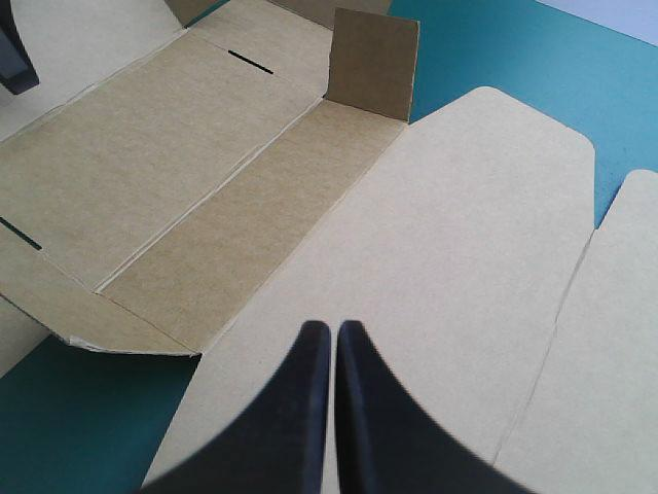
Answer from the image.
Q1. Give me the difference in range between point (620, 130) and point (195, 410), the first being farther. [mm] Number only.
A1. 203

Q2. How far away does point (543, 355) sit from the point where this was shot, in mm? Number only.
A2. 349

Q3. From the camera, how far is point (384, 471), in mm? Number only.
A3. 64

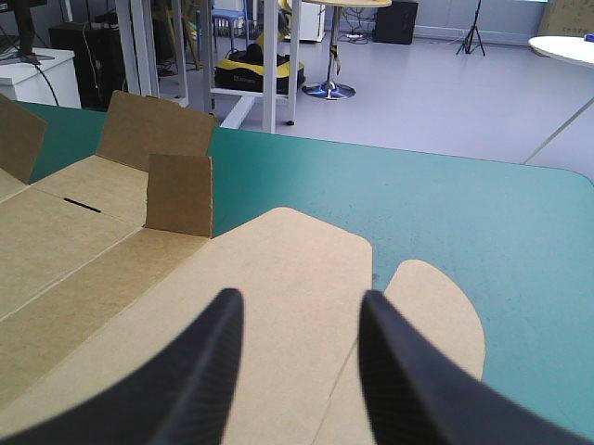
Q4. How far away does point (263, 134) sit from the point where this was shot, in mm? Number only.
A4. 787

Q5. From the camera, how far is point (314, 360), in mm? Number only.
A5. 367

